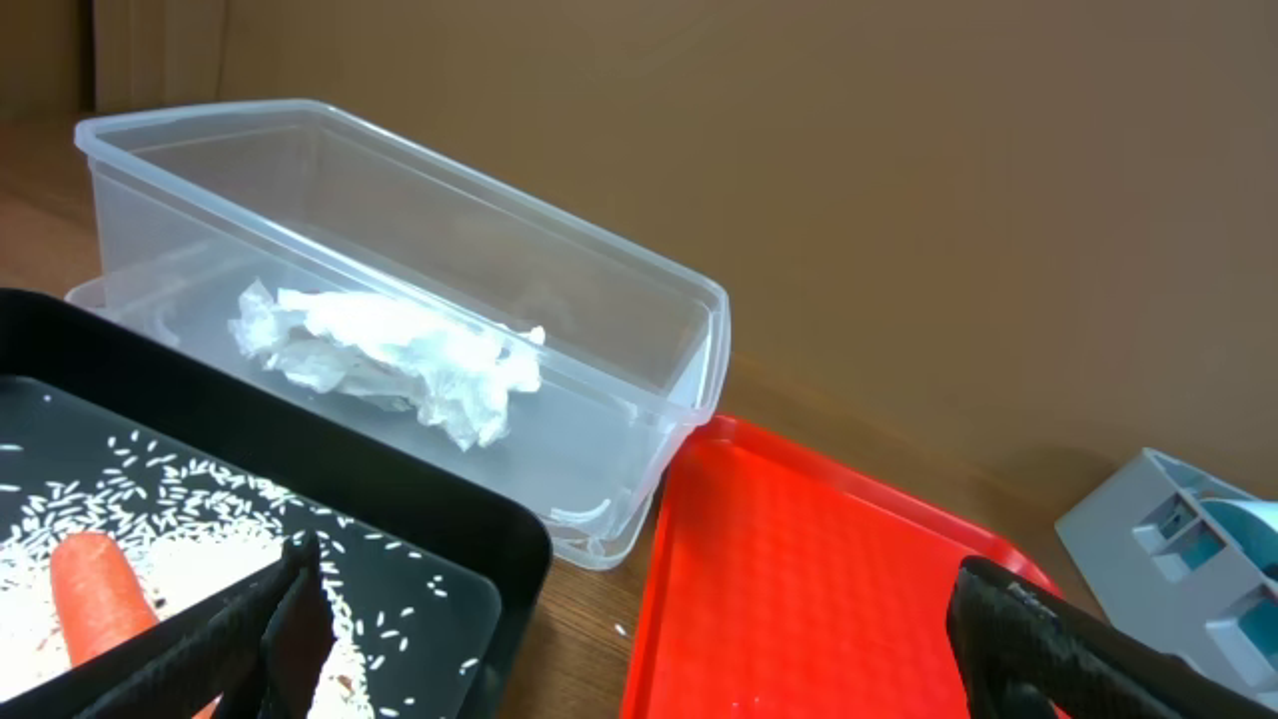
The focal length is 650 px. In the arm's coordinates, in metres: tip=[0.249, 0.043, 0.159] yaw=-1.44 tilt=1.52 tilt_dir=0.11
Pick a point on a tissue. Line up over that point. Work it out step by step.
Tissue: at (366, 346)
Where the gripper would land: below the picture
Gap right in the picture ≈ -0.097 m
Gap up in the picture ≈ 0.223 m
Picture right, in the arm's axes = (cos(yaw), sin(yaw)) = (cos(-1.44), sin(-1.44)) = (0.130, -0.991)
Picture up, in the arm's axes = (-sin(yaw), cos(yaw)) = (0.991, 0.130)
Move = gap right × picture right + gap up × picture up = -0.097 × (0.130, -0.991) + 0.223 × (0.991, 0.130) = (0.208, 0.125) m
Target = tip + move = (0.249, 0.043) + (0.208, 0.125) = (0.457, 0.168) m
Length of the move = √(0.208² + 0.125²) = 0.243 m
Lined up to begin with (within 0.02 m)? 0.243 ≥ 0.02, so no
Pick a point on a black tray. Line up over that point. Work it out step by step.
Black tray: at (94, 382)
Where the gripper would land: below the picture
Gap right in the picture ≈ -0.197 m
Gap up in the picture ≈ 0.181 m
Picture right, in the arm's axes = (cos(yaw), sin(yaw)) = (cos(-1.44), sin(-1.44)) = (0.130, -0.991)
Picture up, in the arm's axes = (-sin(yaw), cos(yaw)) = (0.991, 0.130)
Move = gap right × picture right + gap up × picture up = -0.197 × (0.130, -0.991) + 0.181 × (0.991, 0.130) = (0.154, 0.219) m
Target = tip + move = (0.249, 0.043) + (0.154, 0.219) = (0.403, 0.262) m
Length of the move = √(0.154² + 0.219²) = 0.268 m
Lined up to begin with (within 0.02 m)? 0.268 ≥ 0.02, so no
